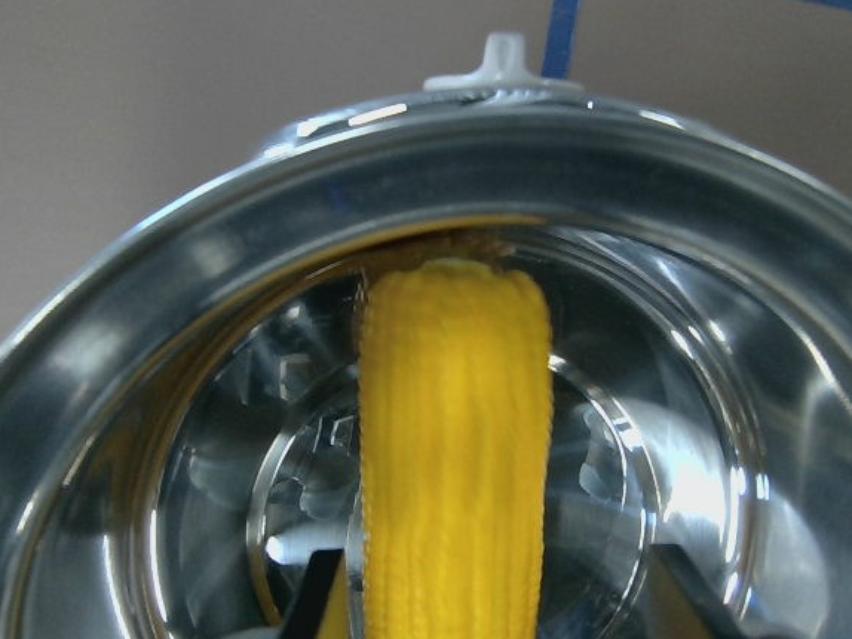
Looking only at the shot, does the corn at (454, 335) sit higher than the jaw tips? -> yes
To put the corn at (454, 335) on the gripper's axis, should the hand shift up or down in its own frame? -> up
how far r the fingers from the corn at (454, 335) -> approx. 5.7 cm
